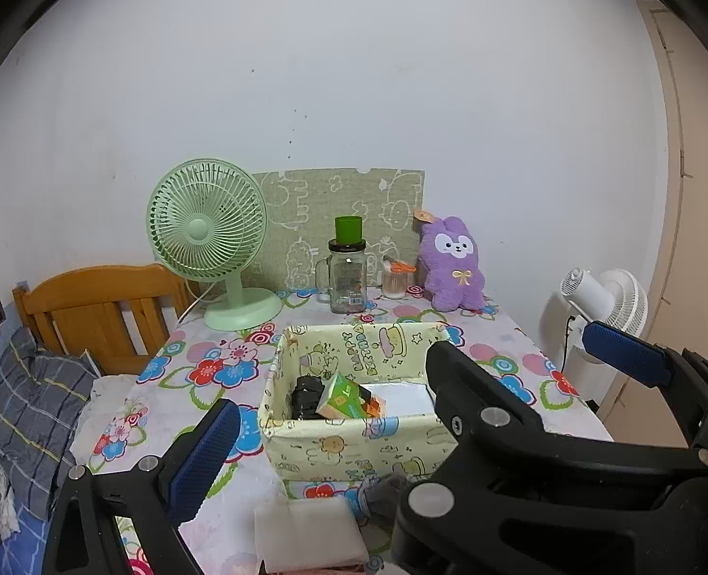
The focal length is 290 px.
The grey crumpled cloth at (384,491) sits 19.3 cm from the camera.
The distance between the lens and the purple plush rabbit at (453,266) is 58.6 cm.
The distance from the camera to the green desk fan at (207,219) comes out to 40.8 cm.
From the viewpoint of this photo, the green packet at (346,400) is 29.1 cm away.
